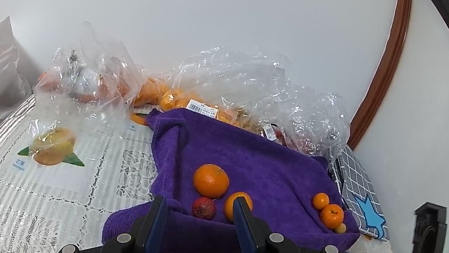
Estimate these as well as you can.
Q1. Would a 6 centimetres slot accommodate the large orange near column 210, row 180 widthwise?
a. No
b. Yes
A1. b

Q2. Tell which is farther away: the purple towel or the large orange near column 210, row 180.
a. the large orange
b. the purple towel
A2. b

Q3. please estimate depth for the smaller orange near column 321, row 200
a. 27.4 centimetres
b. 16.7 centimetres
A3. a

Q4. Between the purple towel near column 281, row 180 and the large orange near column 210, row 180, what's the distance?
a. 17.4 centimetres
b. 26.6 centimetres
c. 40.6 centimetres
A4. a

